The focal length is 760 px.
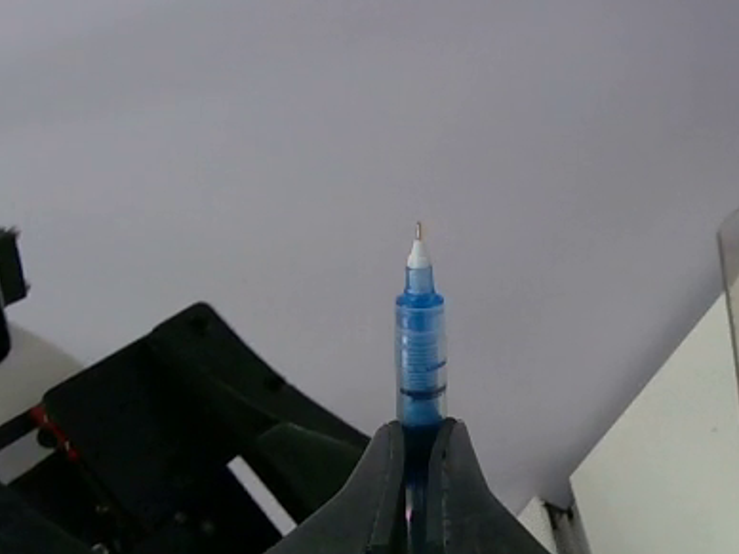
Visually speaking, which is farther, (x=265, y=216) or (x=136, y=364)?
(x=265, y=216)

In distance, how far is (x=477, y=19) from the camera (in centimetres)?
53.7

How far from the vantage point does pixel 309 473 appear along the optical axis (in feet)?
0.735

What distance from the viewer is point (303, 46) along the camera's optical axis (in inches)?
21.71

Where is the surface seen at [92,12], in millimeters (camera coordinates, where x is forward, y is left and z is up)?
(544, 185, 177)

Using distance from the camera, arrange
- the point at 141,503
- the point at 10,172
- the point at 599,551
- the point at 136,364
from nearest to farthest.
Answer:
the point at 141,503 < the point at 136,364 < the point at 599,551 < the point at 10,172

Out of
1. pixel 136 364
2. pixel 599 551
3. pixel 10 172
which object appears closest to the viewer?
pixel 136 364

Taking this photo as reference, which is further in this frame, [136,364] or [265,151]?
[265,151]

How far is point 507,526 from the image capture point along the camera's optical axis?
9.0cm

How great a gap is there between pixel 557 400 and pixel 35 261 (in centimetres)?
43.1

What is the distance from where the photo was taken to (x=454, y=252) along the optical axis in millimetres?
594

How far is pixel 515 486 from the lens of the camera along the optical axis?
664 millimetres

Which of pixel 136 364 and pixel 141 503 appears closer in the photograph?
pixel 141 503

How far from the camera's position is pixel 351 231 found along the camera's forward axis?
59.5 cm

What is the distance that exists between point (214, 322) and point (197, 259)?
352 mm

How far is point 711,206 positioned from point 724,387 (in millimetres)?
146

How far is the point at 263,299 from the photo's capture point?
61.8cm

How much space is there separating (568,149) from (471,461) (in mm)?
478

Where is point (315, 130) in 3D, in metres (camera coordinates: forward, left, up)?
(0.571, 0.039, 0.107)

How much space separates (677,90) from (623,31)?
0.192 feet

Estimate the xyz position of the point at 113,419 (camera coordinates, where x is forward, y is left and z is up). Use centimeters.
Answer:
(23.4, 7.7, -4.4)

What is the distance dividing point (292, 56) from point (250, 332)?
217 millimetres

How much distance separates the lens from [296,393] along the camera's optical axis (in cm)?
24.1
